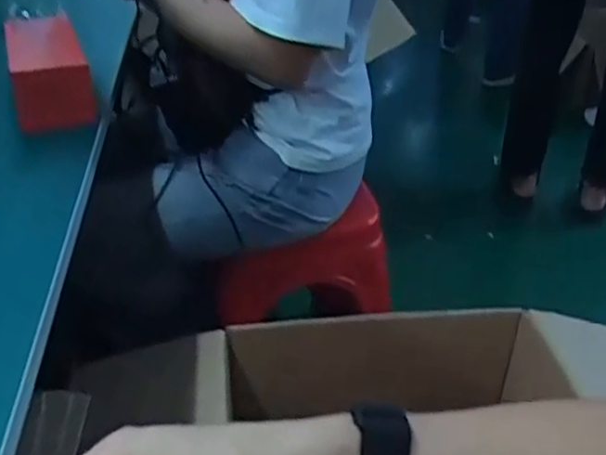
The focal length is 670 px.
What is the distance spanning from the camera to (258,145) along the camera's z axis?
90.7 centimetres

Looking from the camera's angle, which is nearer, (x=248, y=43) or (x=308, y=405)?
(x=248, y=43)

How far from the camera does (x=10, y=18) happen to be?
0.812 m

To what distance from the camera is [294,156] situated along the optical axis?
0.917 metres

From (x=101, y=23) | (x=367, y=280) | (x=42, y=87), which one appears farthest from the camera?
(x=367, y=280)

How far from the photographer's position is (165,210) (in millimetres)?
911

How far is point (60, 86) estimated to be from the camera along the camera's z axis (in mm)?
657

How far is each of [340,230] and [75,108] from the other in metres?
0.496

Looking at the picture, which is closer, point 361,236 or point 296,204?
point 296,204

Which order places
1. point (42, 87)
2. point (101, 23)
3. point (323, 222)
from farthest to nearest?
point (323, 222) → point (101, 23) → point (42, 87)

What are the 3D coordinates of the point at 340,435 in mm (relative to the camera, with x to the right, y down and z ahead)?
(17, 96, 310)

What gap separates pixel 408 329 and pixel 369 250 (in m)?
0.174

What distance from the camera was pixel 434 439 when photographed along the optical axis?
1.057 feet

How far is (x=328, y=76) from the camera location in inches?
33.26

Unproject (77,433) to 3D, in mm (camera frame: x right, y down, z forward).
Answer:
(-269, 245, 802)

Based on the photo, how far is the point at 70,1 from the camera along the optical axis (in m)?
0.881

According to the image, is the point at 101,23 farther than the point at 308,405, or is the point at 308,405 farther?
the point at 308,405

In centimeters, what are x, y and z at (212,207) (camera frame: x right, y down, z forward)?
(-12.4, -2.7, 91.6)

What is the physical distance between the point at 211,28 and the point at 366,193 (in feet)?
1.419

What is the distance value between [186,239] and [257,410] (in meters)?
0.289

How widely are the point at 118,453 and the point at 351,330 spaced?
2.269 ft

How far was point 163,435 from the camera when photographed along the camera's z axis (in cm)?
30.7

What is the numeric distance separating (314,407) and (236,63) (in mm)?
536
